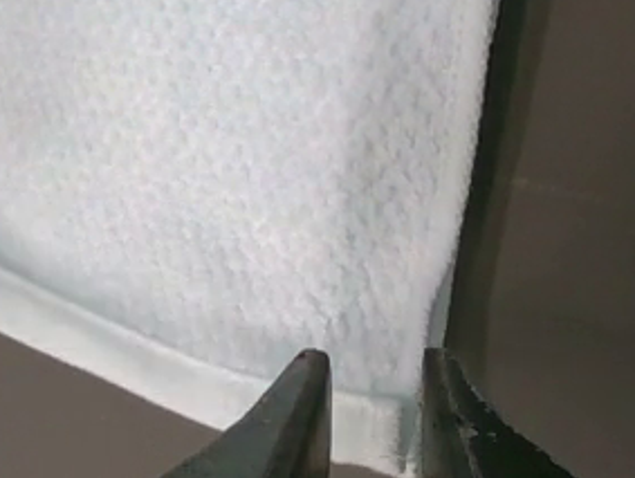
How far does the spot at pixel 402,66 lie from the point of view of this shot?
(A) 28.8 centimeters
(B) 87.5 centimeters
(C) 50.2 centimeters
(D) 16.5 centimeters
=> (D) 16.5 centimeters
